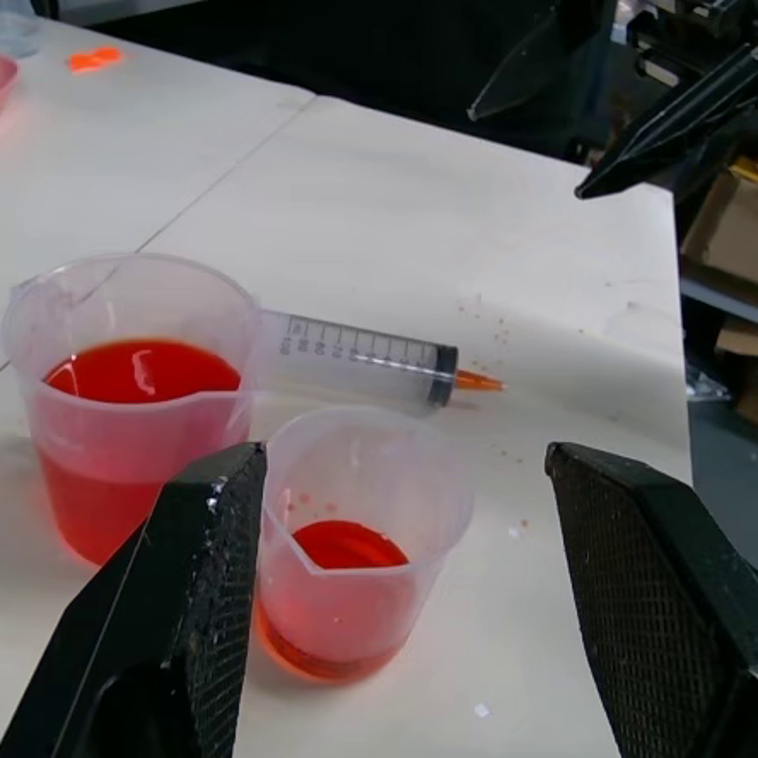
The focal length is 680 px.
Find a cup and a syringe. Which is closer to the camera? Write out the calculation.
Cup: pixel (362, 477), depth ≈ 28.1 cm
Syringe: pixel (391, 367), depth ≈ 37.6 cm
Compare the depths: 28.1 < 37.6
Closer: cup
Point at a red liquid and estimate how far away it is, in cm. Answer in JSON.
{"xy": [137, 371], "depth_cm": 29.8}
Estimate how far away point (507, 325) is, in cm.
47.2
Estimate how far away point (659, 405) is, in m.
0.44
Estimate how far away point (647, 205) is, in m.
0.67
